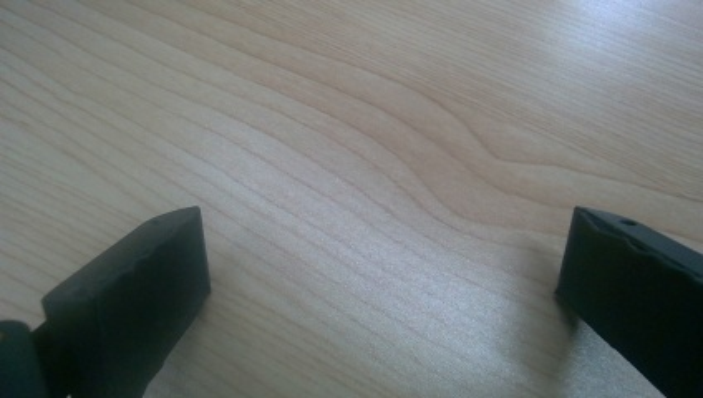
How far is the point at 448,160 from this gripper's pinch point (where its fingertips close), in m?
0.029

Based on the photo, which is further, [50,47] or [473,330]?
[50,47]

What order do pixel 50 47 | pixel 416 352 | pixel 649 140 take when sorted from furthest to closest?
pixel 50 47
pixel 649 140
pixel 416 352

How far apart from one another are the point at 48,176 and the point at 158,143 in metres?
0.035

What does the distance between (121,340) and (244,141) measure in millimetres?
73

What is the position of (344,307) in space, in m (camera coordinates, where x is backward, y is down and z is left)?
(-0.096, 0.029, 0.002)

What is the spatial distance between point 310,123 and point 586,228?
8.4cm

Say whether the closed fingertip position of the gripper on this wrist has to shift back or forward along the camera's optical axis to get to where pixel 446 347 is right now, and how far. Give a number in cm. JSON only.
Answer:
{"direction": "back", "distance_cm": 2.1}

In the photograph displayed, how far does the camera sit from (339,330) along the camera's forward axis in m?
0.093

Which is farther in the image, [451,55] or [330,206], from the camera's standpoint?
[451,55]

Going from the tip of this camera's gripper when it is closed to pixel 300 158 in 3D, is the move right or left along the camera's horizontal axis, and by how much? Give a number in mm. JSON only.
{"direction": "left", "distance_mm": 25}

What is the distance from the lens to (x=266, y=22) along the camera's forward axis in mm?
143

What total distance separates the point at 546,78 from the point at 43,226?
0.562 feet

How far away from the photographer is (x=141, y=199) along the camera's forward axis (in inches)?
4.32

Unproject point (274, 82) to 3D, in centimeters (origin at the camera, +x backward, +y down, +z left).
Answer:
(-12.9, -4.2, 2.7)

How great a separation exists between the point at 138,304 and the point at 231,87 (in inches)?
3.49

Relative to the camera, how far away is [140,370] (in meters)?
0.063

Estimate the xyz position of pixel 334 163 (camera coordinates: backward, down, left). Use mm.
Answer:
(-115, -11, 5)

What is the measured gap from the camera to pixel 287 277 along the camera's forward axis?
9.9 cm

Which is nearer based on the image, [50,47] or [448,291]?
[448,291]

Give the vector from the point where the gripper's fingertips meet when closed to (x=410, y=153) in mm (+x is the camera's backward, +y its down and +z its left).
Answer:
(-4, -21, -10)

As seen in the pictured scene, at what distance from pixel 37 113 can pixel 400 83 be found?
0.417ft

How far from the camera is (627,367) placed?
0.292 feet

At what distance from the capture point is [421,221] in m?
0.106

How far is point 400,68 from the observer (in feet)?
0.431

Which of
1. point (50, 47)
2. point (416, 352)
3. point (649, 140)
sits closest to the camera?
point (416, 352)

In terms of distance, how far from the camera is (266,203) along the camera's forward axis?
4.29 inches
